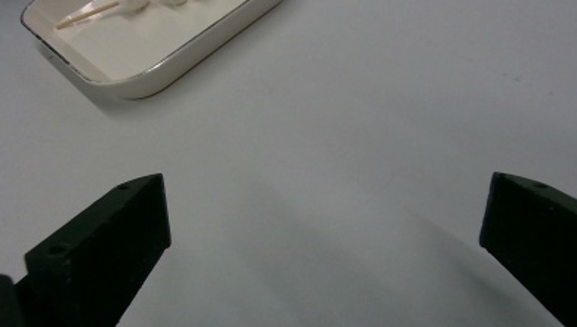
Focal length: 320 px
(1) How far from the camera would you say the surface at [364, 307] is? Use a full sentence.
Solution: The distance between the lens and the surface at [364, 307] is 4 in.
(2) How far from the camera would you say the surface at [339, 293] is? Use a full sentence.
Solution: The distance between the lens and the surface at [339, 293] is 4 in.
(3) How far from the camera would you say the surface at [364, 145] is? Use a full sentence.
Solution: The distance between the lens and the surface at [364, 145] is 5 in.
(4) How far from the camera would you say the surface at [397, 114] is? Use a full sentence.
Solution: The distance between the lens and the surface at [397, 114] is 6 in.
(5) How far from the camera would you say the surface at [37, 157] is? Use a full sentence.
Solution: The distance between the lens and the surface at [37, 157] is 7 in.
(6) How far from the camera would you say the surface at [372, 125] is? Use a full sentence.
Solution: The distance between the lens and the surface at [372, 125] is 6 in.
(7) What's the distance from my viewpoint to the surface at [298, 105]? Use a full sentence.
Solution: The surface at [298, 105] lies at roughly 6 in from the camera.
